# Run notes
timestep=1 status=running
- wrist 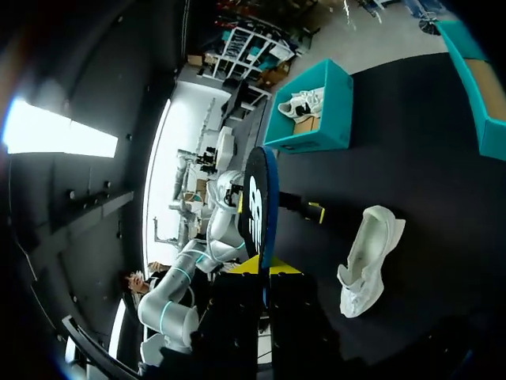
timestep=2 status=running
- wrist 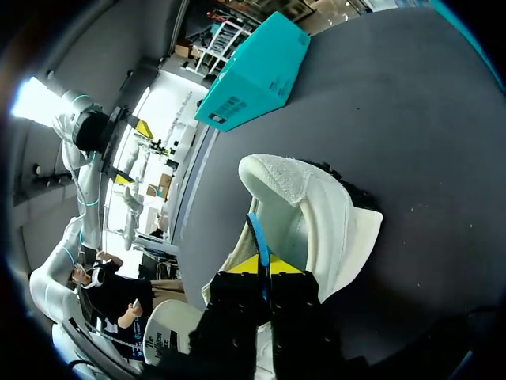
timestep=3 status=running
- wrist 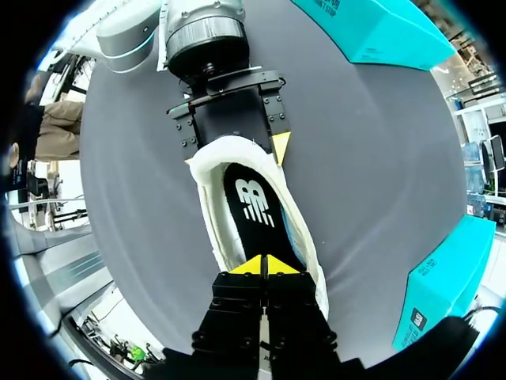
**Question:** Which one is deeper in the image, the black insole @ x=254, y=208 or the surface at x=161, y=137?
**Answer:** The surface at x=161, y=137 lies farther out.

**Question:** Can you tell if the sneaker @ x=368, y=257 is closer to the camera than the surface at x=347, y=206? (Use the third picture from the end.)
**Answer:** yes

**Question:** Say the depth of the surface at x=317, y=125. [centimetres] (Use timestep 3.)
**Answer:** The surface at x=317, y=125 sits about 20.3 cm away.

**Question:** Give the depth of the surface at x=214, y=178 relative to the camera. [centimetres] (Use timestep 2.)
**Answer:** Somewhere near 53.1 cm.

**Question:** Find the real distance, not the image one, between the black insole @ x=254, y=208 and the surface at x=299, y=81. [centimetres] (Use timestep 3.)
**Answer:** My estimate is 19.1 cm.

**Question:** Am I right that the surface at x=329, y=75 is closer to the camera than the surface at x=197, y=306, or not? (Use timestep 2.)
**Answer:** yes

